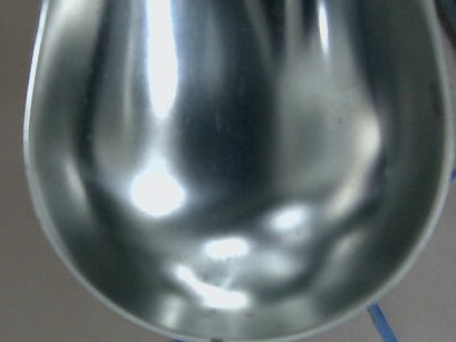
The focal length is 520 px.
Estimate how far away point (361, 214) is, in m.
0.140
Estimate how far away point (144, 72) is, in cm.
14.7
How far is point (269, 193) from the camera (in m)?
0.141
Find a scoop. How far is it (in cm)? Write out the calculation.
Position in the image: (238, 149)
Opposite edges: (36, 208), (440, 208)
Size in the image = 440 − 36 = 404 px
Actual size ≈ 11.5 cm
Distance from the camera = focal length × actual size / size in the image = 520 × 11.5 / 404 = 14.8 cm
